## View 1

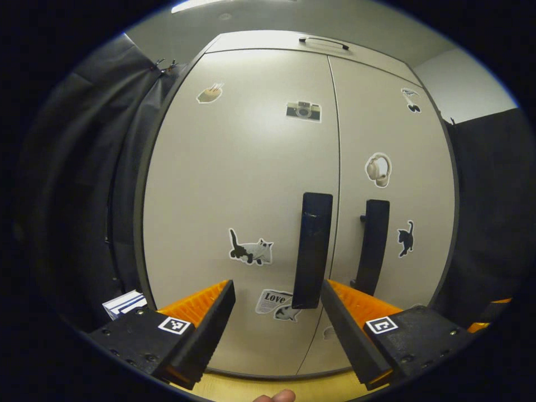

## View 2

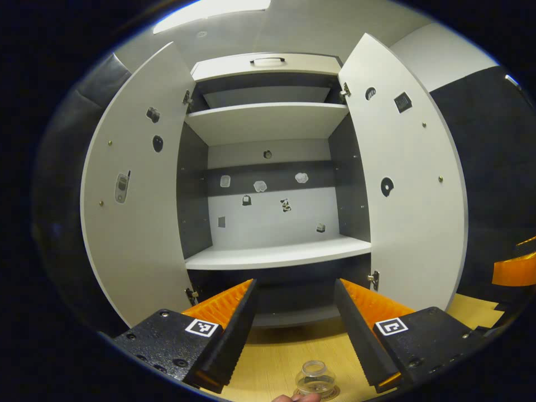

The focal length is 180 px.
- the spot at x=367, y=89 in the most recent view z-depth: 27.9 centimetres
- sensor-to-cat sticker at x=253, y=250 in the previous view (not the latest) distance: 18.4 centimetres
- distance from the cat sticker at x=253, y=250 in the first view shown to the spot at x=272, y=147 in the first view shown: 13.1 centimetres
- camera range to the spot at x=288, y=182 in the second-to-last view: 18.9 centimetres
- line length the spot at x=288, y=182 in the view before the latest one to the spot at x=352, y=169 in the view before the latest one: 7.7 centimetres
